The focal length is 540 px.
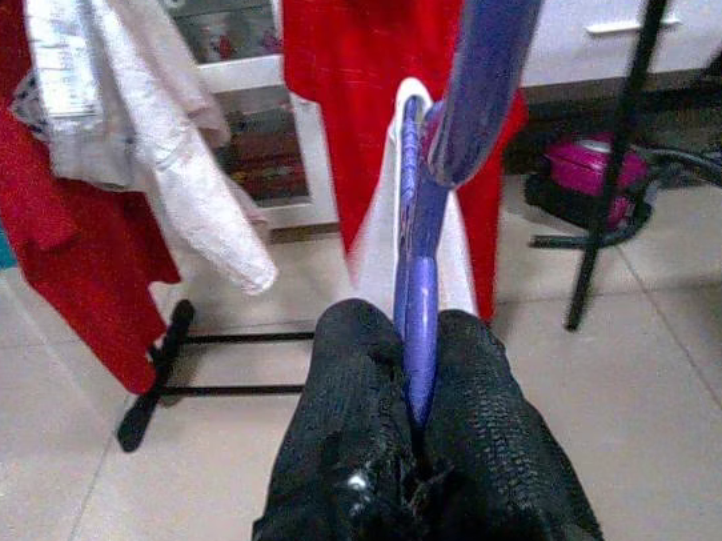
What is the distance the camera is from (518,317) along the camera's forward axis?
106.2 centimetres

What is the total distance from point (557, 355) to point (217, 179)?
0.685m

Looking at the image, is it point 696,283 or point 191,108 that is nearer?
point 191,108

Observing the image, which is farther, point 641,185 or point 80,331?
point 641,185

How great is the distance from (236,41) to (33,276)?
0.669 meters

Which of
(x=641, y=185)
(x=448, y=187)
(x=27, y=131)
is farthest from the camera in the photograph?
(x=641, y=185)

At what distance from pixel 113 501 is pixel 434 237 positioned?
99.0 centimetres

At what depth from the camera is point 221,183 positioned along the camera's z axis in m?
0.657

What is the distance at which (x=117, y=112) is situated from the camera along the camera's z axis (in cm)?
62.1

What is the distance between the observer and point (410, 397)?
6.9 centimetres

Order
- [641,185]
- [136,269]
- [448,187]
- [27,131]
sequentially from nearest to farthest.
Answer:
[448,187] → [27,131] → [136,269] → [641,185]

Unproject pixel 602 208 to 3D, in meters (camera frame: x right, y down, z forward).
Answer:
(0.378, -0.097, 0.839)

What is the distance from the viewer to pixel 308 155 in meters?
1.187

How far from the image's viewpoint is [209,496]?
86.5 centimetres

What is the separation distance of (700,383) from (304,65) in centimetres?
82.9

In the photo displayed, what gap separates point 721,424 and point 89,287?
3.226ft

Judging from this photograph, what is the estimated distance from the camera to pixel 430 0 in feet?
1.790

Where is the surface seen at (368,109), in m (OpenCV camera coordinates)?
(0.008, -0.208, 0.694)

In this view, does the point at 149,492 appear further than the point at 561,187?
No

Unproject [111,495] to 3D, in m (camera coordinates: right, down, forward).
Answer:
(-0.424, 0.380, 0.891)

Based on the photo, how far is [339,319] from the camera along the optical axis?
9.0 centimetres

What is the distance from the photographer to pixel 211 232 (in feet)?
2.172

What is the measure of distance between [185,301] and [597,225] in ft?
2.797
